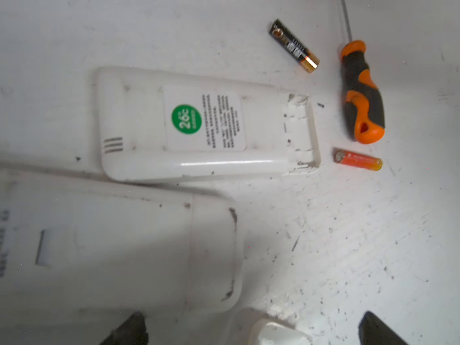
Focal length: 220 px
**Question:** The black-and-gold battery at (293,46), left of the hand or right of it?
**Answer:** For the black-and-gold battery at (293,46), it's right.

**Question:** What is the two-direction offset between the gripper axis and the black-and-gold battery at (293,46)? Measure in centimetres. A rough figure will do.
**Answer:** Shift 3 centimetres right and 10 centimetres up.

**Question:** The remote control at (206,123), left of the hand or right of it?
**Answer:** For the remote control at (206,123), it's left.

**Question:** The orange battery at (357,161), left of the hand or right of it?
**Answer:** For the orange battery at (357,161), it's right.

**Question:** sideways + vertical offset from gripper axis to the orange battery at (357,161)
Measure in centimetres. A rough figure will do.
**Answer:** Move 8 centimetres right and 3 centimetres up.

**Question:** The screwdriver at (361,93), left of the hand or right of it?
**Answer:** For the screwdriver at (361,93), it's right.

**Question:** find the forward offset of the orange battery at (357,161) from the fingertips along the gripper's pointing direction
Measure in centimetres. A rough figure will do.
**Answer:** About 10 centimetres, forward only.

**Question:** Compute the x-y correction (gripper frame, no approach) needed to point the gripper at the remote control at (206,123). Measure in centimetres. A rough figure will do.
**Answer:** It's 2 centimetres left and 7 centimetres up.

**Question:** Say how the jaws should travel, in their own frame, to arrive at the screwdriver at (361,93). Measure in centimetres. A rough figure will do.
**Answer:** Move the gripper 9 centimetres right, 8 centimetres up and 12 centimetres forward.

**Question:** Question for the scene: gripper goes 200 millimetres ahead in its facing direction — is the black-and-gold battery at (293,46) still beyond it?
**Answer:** No

